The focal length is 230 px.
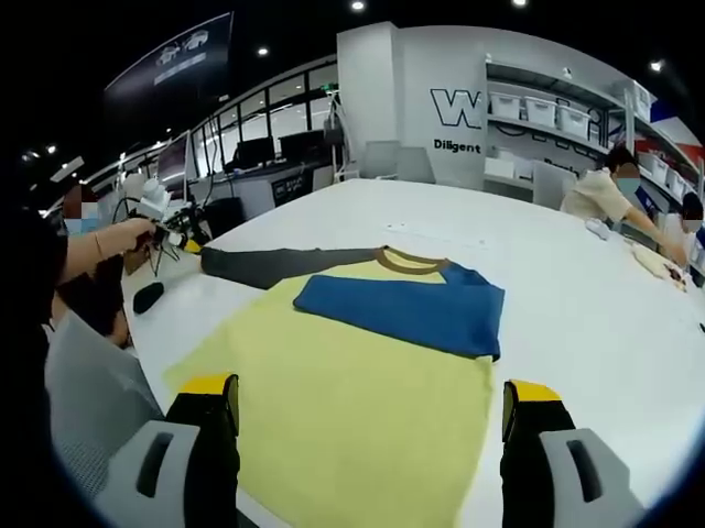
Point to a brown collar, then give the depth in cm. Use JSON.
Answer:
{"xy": [413, 261], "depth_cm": 42.2}

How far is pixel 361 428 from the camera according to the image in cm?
18.2

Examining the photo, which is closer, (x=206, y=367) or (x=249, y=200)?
(x=206, y=367)

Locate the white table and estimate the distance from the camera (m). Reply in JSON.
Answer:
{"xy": [551, 275], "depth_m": 0.362}

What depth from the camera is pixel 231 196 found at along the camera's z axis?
2.211 meters

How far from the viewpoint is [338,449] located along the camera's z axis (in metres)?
0.164

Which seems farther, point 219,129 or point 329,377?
point 219,129

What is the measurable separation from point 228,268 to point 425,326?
16.06 inches

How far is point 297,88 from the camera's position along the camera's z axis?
2850 mm

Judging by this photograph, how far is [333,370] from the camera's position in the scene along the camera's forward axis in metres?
0.241

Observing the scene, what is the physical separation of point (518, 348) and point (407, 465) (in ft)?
0.644

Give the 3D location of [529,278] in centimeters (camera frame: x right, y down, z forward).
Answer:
(30.7, 0.5, 35.9)

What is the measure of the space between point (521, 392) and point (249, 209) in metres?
2.613

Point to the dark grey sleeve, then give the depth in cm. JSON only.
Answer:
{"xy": [270, 264], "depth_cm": 44.0}

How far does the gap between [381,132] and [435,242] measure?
7.304 ft

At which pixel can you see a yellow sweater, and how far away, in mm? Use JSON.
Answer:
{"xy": [353, 396], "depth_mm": 213}

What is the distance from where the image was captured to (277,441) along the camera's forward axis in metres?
0.167

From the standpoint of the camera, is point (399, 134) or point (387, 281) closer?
point (387, 281)

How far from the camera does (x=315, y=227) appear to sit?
1.980 feet

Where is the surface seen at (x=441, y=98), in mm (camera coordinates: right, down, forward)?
(833, -1974, 1920)

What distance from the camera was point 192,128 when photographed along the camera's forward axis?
3798mm
